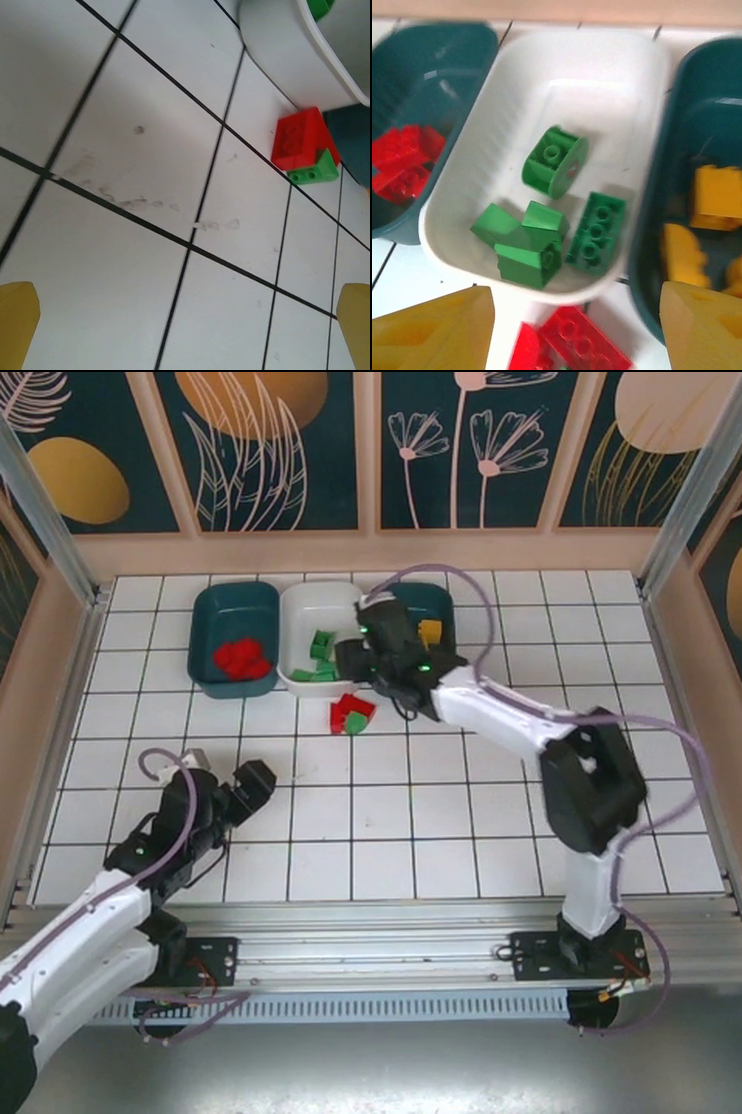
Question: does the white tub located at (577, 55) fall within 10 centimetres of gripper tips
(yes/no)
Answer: No

